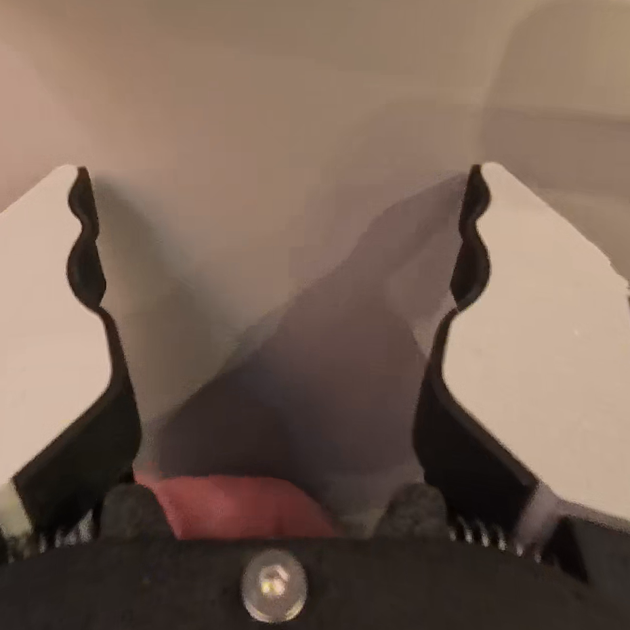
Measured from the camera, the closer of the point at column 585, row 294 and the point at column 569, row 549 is the point at column 569, row 549.
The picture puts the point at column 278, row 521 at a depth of 5.4 inches.
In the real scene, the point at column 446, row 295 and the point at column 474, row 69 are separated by 2.4 inches, point to point.
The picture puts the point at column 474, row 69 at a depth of 5.4 inches.
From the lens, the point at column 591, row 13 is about 5.4 inches away.
